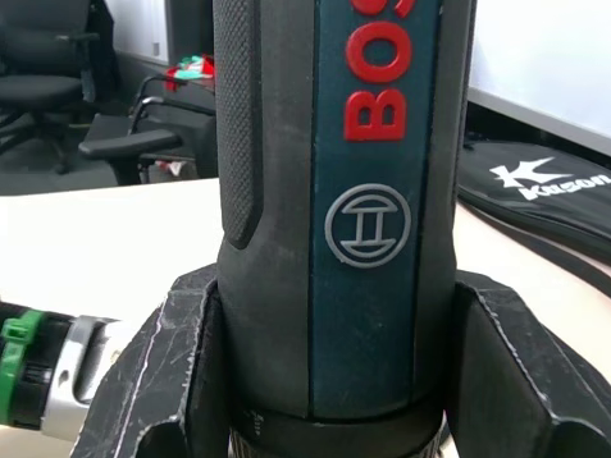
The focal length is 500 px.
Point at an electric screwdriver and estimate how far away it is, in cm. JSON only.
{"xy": [343, 14], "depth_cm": 6.0}
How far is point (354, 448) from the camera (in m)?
0.076
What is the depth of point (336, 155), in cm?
6.4
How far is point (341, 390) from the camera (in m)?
0.073
